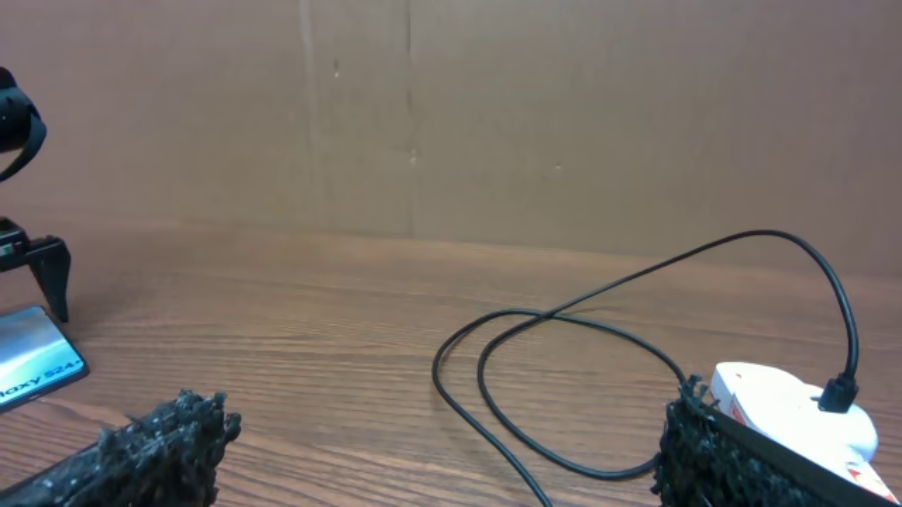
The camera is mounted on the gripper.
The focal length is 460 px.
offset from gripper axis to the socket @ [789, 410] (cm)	right 20.7, then down 13.0
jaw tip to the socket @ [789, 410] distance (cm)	28.1
